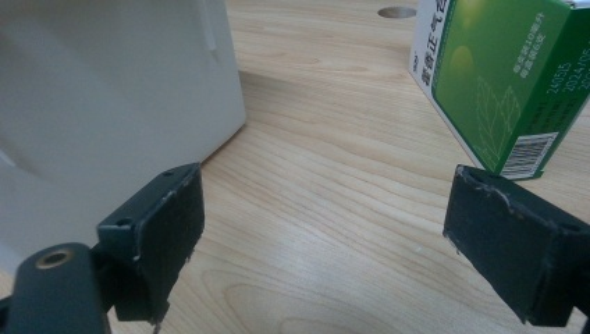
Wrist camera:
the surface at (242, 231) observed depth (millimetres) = 159
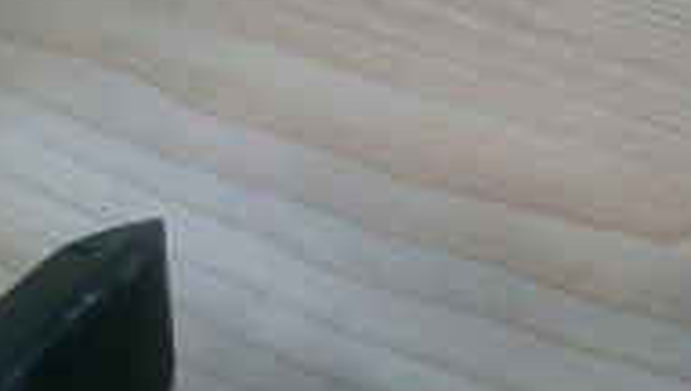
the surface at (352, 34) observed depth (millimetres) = 159
